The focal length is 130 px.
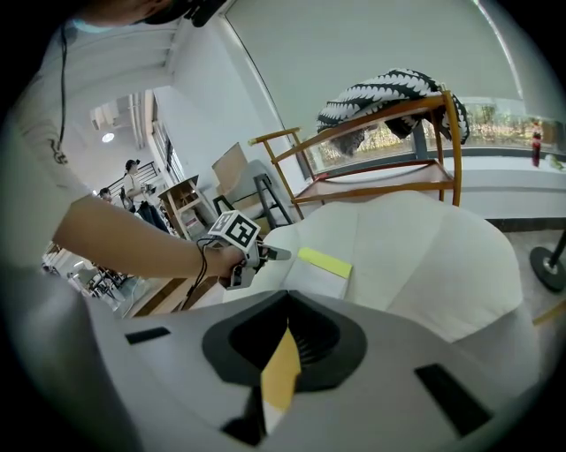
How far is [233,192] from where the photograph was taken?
115.5 cm

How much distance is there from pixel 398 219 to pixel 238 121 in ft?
4.350

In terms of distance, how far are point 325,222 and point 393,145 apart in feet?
2.772

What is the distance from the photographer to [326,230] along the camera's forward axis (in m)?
0.483

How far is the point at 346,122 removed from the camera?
30.7 cm

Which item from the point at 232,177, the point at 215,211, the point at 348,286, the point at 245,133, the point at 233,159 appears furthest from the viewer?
the point at 215,211

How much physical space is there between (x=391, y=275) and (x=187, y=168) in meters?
3.195

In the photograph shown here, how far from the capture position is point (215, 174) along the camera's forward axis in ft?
5.074

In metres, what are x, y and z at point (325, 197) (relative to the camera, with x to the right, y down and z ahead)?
(0.162, -0.119, 0.546)

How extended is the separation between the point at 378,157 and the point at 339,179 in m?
0.434

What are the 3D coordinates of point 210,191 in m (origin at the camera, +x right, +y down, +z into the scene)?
(-1.103, -0.503, 1.778)

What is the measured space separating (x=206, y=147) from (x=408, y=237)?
2.068m

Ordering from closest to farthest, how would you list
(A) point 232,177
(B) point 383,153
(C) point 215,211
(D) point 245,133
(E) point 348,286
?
(E) point 348,286 < (B) point 383,153 < (D) point 245,133 < (A) point 232,177 < (C) point 215,211

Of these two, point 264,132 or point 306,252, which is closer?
point 306,252

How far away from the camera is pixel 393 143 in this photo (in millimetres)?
697

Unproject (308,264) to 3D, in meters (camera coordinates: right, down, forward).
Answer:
(0.077, 0.139, 0.465)

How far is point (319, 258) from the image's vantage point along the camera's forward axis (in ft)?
1.506

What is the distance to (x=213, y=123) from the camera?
1.127m

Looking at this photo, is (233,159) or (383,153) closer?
(383,153)

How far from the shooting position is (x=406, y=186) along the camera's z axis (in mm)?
312

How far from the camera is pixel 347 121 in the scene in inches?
11.92

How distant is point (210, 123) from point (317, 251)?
1.688 metres

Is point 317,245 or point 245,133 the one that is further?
point 245,133
